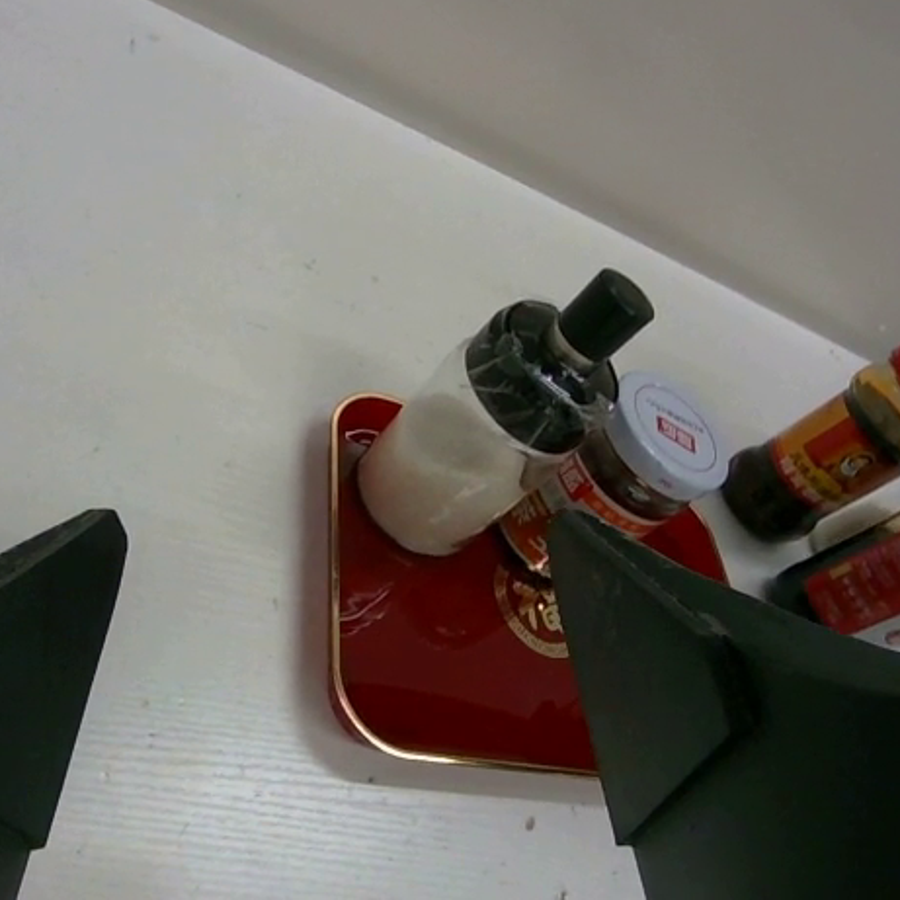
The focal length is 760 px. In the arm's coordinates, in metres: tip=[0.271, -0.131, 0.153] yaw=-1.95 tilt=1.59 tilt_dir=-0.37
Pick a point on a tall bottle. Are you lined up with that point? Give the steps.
Tall bottle: pixel (516, 397)
Going straight down, the gripper lands at: (130, 747)
Error right in the picture: about 0.088 m
Error up in the picture: about 0.105 m
Picture right, in the arm's axes = (cos(yaw), sin(yaw)) = (cos(-1.95), sin(-1.95)) = (-0.370, -0.929)
Picture up, in the arm's axes = (-sin(yaw), cos(yaw)) = (0.929, -0.370)
Move = error right * picture right + error up * picture up = 0.088 * (-0.370, -0.929) + 0.105 * (0.929, -0.370) = (0.065, -0.121) m
New position = tip + move = (0.271, -0.131) + (0.065, -0.121) = (0.336, -0.252) m
Length of the move = sqrt(0.065^2 + (-0.121)^2) = 0.137 m
Lined up (within 0.02 m)? 0.137 >= 0.02, so no
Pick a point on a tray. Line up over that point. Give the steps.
Tray: pixel (446, 647)
Going straight down, the gripper lands at: (130, 747)
Error right in the picture: about 0.121 m
Error up in the picture: about 0.060 m
Picture right, in the arm's axes = (cos(yaw), sin(yaw)) = (cos(-1.95), sin(-1.95)) = (-0.370, -0.929)
Picture up, in the arm's axes = (-sin(yaw), cos(yaw)) = (0.929, -0.370)
Move = error right * picture right + error up * picture up = 0.121 * (-0.370, -0.929) + 0.060 * (0.929, -0.370) = (0.011, -0.135) m
New position = tip + move = (0.271, -0.131) + (0.011, -0.135) = (0.282, -0.266) m
Length of the move = sqrt(0.011^2 + (-0.135)^2) = 0.135 m
Lined up before moving (within 0.02 m)? 0.135 >= 0.02, so no
